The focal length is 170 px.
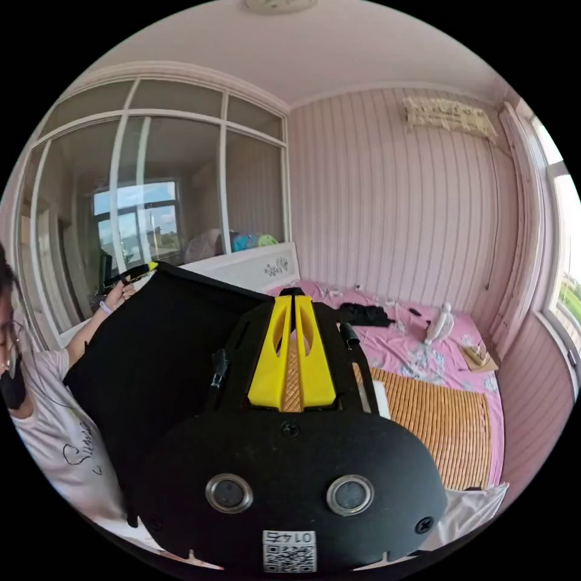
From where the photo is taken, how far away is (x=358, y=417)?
0.151ft

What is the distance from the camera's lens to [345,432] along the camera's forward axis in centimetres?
4.2

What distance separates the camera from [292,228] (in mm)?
2143

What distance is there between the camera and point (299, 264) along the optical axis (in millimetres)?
2285

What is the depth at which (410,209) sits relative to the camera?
51.30 inches

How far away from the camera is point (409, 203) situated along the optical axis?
50.65 inches

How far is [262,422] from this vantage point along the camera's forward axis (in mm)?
46
